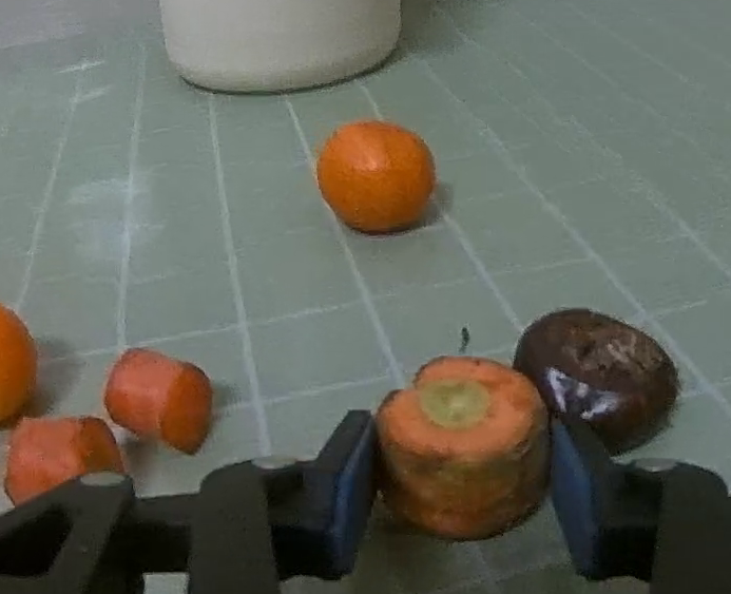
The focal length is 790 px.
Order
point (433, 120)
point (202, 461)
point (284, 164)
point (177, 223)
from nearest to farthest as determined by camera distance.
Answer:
1. point (202, 461)
2. point (177, 223)
3. point (284, 164)
4. point (433, 120)

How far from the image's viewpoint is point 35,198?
30.5cm

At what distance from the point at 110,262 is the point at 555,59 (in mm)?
259

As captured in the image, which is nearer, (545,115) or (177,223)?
(177,223)

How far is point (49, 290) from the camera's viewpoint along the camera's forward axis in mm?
247

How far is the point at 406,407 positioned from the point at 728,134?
9.88 inches

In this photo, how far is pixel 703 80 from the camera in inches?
14.21

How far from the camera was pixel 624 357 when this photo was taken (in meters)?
0.166

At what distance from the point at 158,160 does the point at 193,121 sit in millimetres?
41

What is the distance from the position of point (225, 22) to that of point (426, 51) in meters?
0.118

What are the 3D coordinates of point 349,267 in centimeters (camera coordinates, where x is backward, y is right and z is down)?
(-24.7, -0.5, -0.9)

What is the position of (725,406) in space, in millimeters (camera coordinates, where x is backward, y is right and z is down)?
(-180, 88, 28)

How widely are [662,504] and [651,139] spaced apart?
25.0 centimetres

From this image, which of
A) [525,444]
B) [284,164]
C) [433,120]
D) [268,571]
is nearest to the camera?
[268,571]

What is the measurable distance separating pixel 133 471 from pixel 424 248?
0.118 metres

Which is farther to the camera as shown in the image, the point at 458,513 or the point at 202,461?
the point at 202,461

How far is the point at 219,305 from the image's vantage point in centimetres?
23.5

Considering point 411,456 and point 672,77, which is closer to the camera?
point 411,456

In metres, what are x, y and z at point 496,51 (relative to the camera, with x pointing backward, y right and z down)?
(-0.411, 0.070, -0.134)

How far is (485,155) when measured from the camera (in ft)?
1.000

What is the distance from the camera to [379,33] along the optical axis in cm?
38.4

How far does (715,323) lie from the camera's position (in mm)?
207

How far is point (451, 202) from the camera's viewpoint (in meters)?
0.275
